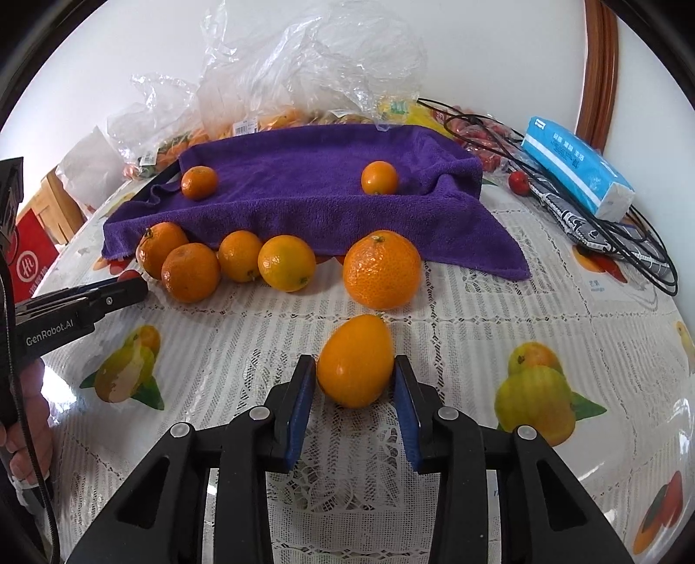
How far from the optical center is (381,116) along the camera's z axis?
1.001 feet

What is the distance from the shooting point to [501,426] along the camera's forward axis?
0.100 meters

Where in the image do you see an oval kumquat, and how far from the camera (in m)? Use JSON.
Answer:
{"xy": [355, 360], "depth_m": 0.101}

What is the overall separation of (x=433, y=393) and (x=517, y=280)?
0.400ft

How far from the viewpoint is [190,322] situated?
0.482 feet

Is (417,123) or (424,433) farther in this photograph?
(417,123)

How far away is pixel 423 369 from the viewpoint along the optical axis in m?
0.125

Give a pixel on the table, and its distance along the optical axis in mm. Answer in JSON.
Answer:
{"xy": [217, 347], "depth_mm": 135}

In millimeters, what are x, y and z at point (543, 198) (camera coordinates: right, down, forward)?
(203, -103, 217)

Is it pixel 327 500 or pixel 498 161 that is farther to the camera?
pixel 498 161

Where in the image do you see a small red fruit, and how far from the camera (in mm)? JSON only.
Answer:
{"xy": [519, 182], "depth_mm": 233}

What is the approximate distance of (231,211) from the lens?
6.42 inches

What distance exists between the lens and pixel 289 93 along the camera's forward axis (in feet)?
0.984

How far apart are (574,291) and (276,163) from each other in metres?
0.331

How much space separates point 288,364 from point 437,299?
0.092m

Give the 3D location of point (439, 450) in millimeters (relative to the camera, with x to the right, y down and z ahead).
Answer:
(24, 43, 62)

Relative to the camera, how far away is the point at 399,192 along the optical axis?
22.4 centimetres

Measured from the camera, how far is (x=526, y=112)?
35.1 cm

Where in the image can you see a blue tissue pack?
[574,167]

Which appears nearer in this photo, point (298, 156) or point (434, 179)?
point (434, 179)

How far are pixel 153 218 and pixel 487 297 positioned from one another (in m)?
0.256
